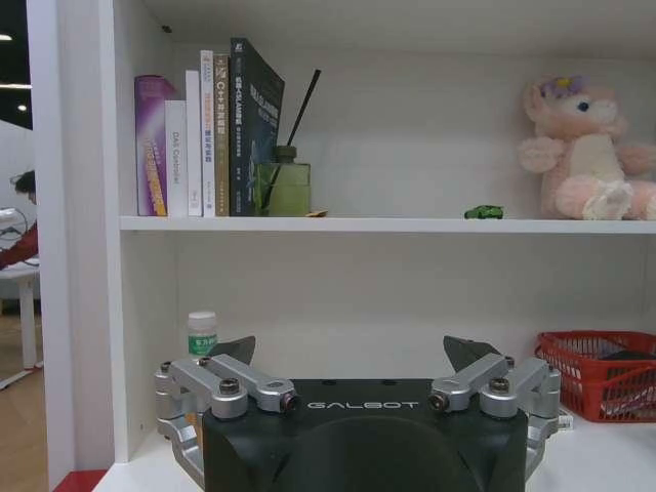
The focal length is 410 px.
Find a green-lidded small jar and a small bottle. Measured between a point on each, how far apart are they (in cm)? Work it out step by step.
Green-lidded small jar: at (281, 179), depth ≈ 66.0 cm
Small bottle: at (201, 322), depth ≈ 57.4 cm
Offset across the image ≈ 24.1 cm
Depth offset = 66.0 − 57.4 = 8.6 cm
Distance = √(offset across the image² + depth offset²) = √(24.1² + 8.6²) = 25.6 cm
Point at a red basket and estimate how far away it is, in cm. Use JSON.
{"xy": [602, 390], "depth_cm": 66.7}
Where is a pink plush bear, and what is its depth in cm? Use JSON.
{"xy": [577, 118], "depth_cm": 70.2}
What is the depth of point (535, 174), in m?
0.790
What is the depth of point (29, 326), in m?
2.688
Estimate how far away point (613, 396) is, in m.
0.675
